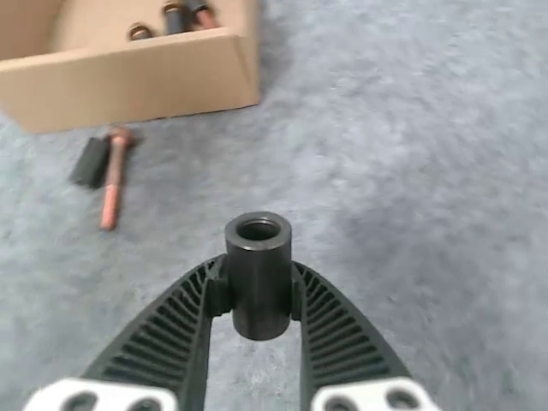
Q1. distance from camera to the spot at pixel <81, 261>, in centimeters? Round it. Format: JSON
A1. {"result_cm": 25}

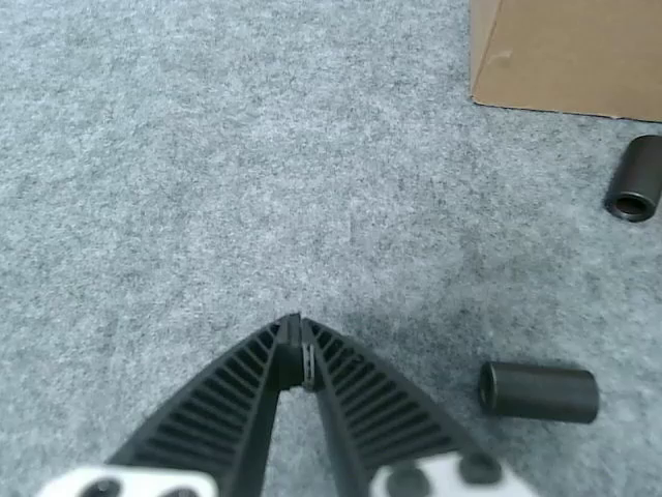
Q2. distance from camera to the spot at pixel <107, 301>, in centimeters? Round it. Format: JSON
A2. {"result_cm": 19}

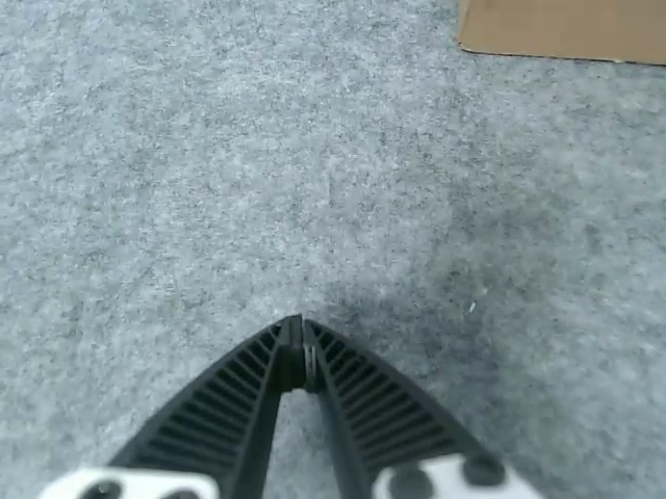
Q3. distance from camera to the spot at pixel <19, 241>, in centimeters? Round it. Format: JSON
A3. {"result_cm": 18}

